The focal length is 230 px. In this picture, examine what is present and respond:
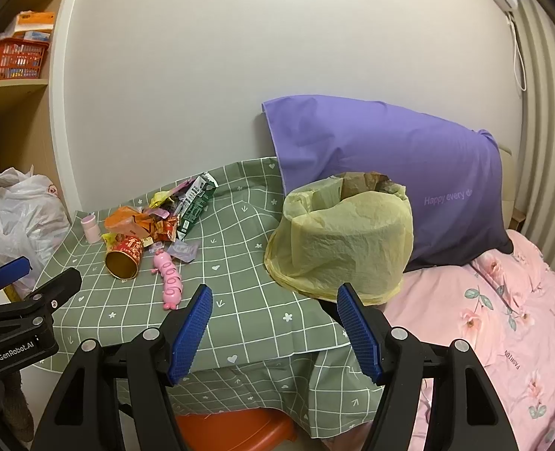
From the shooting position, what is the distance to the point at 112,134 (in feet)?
1.568

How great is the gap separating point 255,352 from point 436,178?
2.296ft

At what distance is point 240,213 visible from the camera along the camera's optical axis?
20.84 inches

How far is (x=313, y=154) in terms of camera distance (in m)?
0.524

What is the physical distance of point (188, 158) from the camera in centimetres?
57.1

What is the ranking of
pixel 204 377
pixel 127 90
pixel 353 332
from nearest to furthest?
1. pixel 353 332
2. pixel 204 377
3. pixel 127 90

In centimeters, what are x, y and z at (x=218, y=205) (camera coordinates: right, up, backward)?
(-14.4, 5.0, -55.4)

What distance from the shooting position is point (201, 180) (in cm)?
51.9

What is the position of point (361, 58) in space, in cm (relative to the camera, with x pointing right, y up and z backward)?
(25.7, 50.9, -53.9)

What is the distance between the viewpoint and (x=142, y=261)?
0.437 meters

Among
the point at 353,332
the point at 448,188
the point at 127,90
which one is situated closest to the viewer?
the point at 353,332

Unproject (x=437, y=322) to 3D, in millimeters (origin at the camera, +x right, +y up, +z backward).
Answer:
(395, -235, -432)

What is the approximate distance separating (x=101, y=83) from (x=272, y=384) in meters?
0.865

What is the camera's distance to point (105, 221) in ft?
1.386

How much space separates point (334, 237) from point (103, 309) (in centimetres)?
40.3

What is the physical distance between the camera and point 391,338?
69 millimetres

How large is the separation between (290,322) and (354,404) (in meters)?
0.209

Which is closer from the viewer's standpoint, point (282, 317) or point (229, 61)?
point (282, 317)

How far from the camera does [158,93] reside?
1.541 feet

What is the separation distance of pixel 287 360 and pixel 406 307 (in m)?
0.323

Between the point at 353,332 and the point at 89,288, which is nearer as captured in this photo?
the point at 353,332

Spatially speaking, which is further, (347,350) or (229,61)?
(229,61)

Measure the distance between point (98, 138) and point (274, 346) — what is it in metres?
0.668
